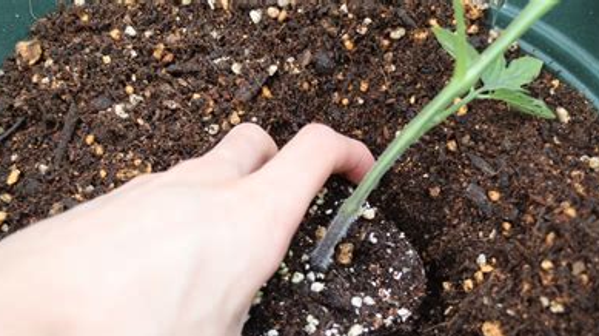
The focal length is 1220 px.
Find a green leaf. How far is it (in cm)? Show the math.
Pixel: (522, 102)
Edges: (490, 93), (553, 114)
Span in pixels = sqrt((553 - 490)^2 + (114 - 93)^2) = 66 px
Real span ≈ 2.8 cm
Depth = focal length * real span / span in pixels = 1220 * 2.8 / 66 = 51.8 cm
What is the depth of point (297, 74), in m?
0.56
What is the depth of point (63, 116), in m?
0.56
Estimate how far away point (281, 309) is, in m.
0.53
